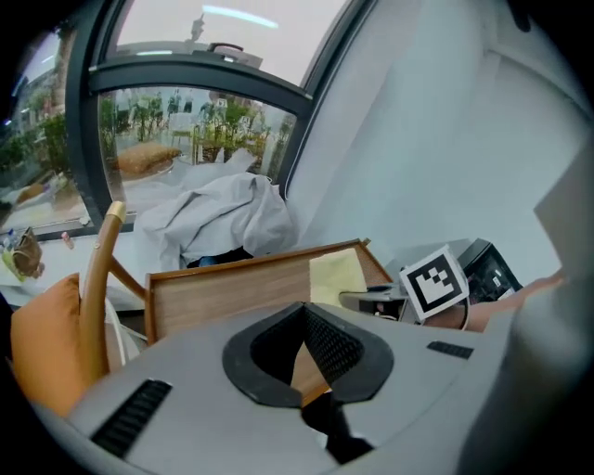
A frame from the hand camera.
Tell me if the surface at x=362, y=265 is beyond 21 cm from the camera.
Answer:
Yep
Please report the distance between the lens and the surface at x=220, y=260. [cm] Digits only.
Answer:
51.2
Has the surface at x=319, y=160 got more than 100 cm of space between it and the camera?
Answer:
Nope
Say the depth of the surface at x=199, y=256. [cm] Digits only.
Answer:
45.6
